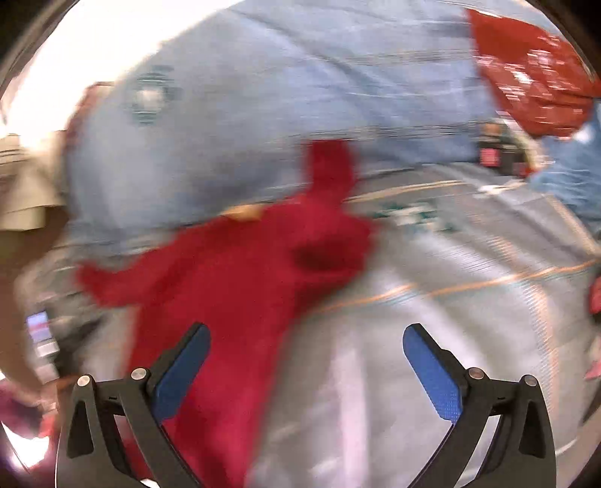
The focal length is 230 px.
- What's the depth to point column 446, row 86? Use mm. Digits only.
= 285
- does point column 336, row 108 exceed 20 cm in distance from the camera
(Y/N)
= Y
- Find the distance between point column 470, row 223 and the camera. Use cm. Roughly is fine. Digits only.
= 24
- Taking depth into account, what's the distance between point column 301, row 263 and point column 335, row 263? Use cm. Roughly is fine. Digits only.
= 4
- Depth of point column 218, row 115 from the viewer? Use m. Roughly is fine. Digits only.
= 0.37
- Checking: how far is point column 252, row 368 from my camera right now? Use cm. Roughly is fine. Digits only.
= 22
